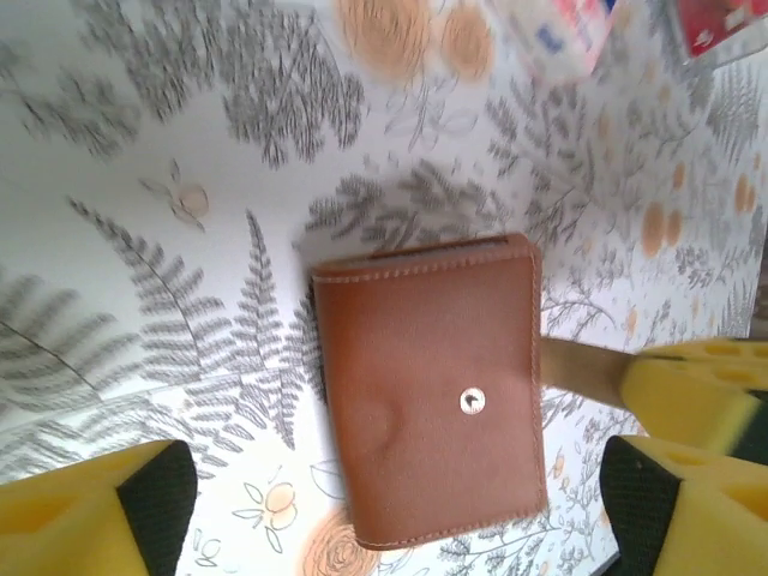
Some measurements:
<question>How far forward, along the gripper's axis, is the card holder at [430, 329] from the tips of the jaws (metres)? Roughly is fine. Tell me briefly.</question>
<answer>Something like 0.06 meters.</answer>
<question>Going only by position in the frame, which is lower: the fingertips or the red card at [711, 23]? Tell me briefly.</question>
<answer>The fingertips are lower in the frame.</answer>
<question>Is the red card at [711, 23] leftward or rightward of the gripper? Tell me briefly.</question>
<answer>Right, I think.</answer>
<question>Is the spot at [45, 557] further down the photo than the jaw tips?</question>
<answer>Yes.</answer>
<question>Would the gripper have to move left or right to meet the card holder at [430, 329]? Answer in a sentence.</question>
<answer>For the card holder at [430, 329], it's right.</answer>
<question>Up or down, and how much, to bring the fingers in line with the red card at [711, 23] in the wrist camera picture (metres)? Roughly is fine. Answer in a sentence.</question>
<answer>The red card at [711, 23] is 0.10 meters up.</answer>
